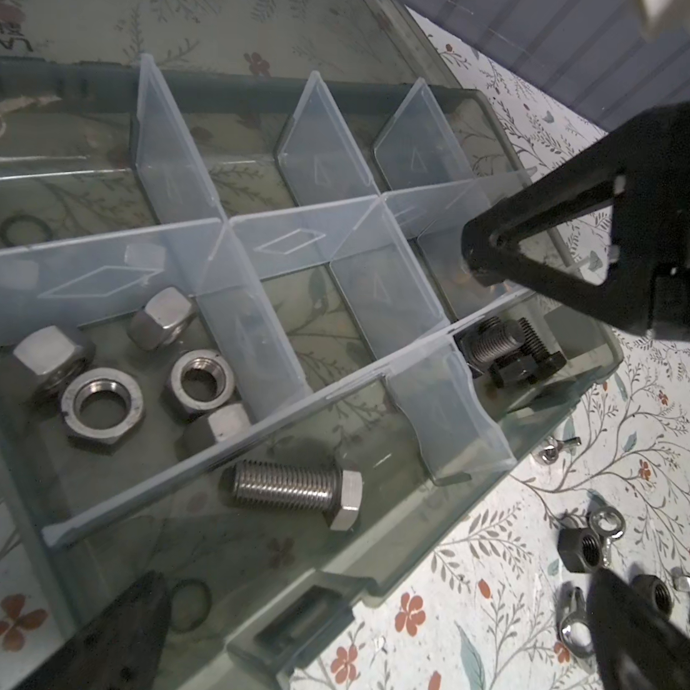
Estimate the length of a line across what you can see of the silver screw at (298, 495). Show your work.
Actual span ≈ 5.0 cm
Edges: (231, 489), (361, 502)
Span in the image = √((361 − 231)² + (502 − 489)²) = 131 px
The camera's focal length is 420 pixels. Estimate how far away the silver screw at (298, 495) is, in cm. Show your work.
Distance from the camera = focal length × actual span / span in the image = 420 × 5.0 / 131 = 16.0 cm
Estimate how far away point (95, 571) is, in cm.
13.7
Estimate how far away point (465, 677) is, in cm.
19.5
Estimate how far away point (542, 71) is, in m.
0.492
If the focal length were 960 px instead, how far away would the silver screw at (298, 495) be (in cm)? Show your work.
Distance from the camera = focal length × actual span / span in the image = 960 × 5.0 / 131 = 36.6 cm
